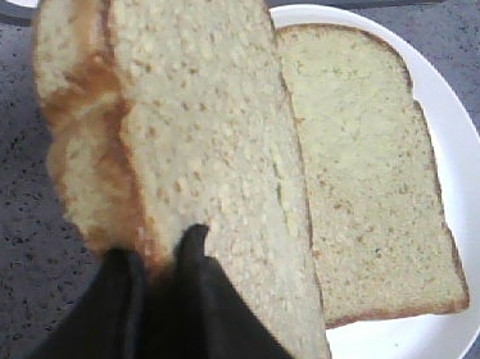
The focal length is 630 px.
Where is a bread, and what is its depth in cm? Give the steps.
Location: (388, 262)
Edge pixels: (346, 27), (398, 317)
Size in pixels = √((398 - 346)² + (317 - 27)²) = 295 px
True size ≈ 13.8 cm
Distance from the camera = focal length · true size / size in pixels = 630 · 13.8 / 295 = 29.5 cm
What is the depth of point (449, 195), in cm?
32.7
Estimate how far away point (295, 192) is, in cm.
16.6
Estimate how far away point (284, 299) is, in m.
0.15
